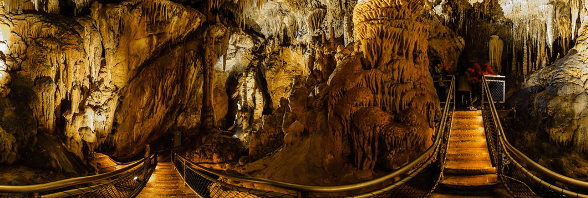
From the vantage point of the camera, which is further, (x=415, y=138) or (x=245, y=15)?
(x=245, y=15)

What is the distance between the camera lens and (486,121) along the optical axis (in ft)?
23.8

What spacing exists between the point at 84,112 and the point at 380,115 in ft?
27.7

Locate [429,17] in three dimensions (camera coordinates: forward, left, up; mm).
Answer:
(13789, -5004, 3006)

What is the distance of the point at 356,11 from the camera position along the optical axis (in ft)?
25.2

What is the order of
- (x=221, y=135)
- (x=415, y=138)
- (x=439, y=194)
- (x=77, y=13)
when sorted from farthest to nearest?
(x=221, y=135) > (x=77, y=13) > (x=415, y=138) > (x=439, y=194)

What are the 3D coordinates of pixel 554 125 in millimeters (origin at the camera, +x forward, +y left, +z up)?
(9039, -6293, -648)

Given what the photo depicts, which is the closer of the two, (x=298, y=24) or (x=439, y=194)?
(x=439, y=194)

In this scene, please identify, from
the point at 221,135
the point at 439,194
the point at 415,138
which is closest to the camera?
the point at 439,194

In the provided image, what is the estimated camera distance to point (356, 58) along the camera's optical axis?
7758 millimetres

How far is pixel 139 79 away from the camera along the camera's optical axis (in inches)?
495

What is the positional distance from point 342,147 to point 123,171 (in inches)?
151

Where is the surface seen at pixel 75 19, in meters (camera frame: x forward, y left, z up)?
(10.35, 6.03, 2.19)

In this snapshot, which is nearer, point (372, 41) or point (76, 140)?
point (372, 41)

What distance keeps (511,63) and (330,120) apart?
10.8 meters

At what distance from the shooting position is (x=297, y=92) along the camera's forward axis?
9.16 m

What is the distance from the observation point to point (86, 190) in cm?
365

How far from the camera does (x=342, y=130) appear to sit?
23.6 feet

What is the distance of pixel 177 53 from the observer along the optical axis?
1355cm

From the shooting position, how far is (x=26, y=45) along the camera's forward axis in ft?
29.0

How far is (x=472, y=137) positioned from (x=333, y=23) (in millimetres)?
7536

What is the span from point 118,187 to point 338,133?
396 centimetres

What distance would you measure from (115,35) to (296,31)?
696 cm
